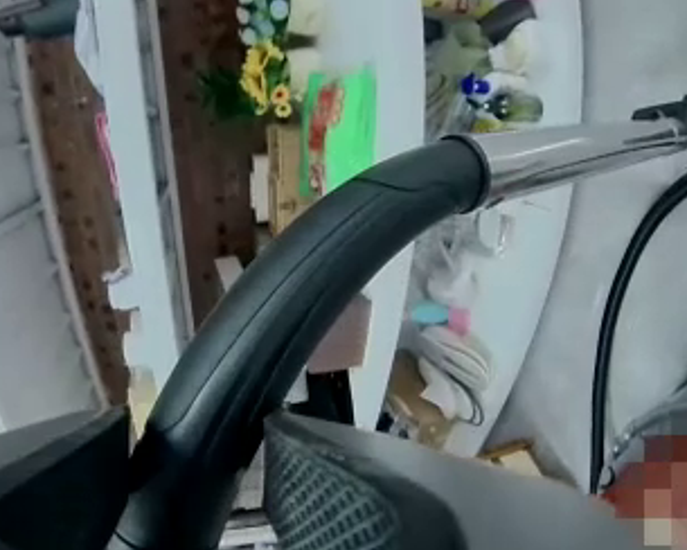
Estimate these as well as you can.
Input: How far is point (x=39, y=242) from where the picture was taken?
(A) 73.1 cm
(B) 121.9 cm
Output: A
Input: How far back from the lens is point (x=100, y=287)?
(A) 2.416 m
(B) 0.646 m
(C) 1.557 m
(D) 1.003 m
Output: D
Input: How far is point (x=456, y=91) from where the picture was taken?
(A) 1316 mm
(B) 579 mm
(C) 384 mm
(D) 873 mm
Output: D
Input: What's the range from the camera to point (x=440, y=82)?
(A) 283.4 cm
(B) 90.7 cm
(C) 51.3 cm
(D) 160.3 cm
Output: B
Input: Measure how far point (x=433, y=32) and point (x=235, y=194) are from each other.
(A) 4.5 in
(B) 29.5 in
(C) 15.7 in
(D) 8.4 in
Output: B
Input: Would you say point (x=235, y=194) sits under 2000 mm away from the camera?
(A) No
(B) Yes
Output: B
